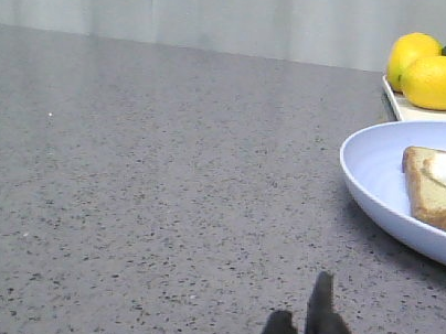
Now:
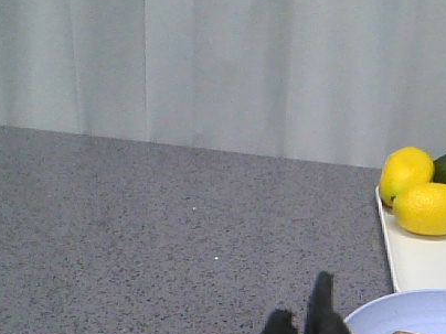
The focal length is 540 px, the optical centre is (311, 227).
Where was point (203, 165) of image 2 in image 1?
[210, 61]
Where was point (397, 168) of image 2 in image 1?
[405, 48]
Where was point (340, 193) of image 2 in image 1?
[347, 84]
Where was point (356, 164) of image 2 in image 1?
[360, 69]
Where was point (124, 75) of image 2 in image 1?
out of view
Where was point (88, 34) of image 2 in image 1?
out of view
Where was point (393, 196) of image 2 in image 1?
[401, 74]
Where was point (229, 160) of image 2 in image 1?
[235, 60]
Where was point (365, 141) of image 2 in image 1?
[370, 44]
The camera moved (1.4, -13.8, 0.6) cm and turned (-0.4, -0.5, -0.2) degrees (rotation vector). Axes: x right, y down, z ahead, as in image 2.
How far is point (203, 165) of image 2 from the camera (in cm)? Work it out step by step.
In image 1: (210, 61)
Lens distortion: small
Corrected for the turn = (210, 61) rotated by (0.4, 0.5, 0.2) degrees = (215, 57)
Parallax in y = 57 - 165 = -108 px
Pixels from centre = 57 - 227 = -170 px
Depth = (focal length × move down - pixels from centre × move ahead) / parallax = (540 × (-13.8) - (-170) × 0.6) / (-108) = (-7452 - (-102)) / (-108) = -7350 / (-108) = 68.1 cm
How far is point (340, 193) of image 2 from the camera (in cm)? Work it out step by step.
In image 1: (347, 84)
Lens distortion: small
Corrected for the turn = (347, 84) rotated by (0.4, 0.5, 0.2) degrees = (352, 80)
Parallax in y = 80 - 193 = -113 px
Pixels from centre = 80 - 227 = -147 px
Depth = (focal length × move down - pixels from centre × move ahead) / parallax = (540 × (-13.8) - (-147) × 0.6) / (-113) = (-7452 - (-88.2)) / (-113) = -7363.8 / (-113) = 65.2 cm
